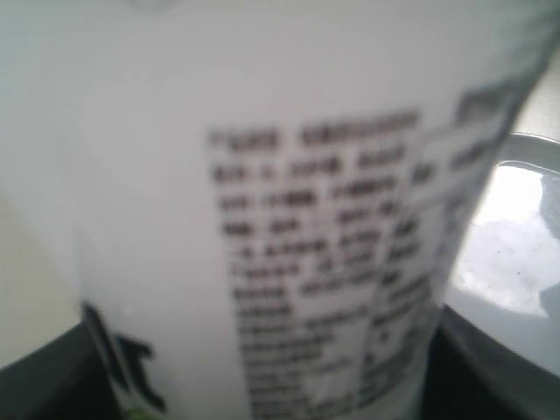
The surface at (515,233) is how far from the camera? (Unit: centimetres) A rough figure will do. 21
Is the surface at (558,116) more distant from the camera than 80 centimetres? no
Any idea how far the surface at (463,257) is from the surface at (71,325)? (Unit: centimetres) A rough figure will do. 17
Estimate depth: the surface at (71,325). (Unit: centimetres) A rough figure will do. 19
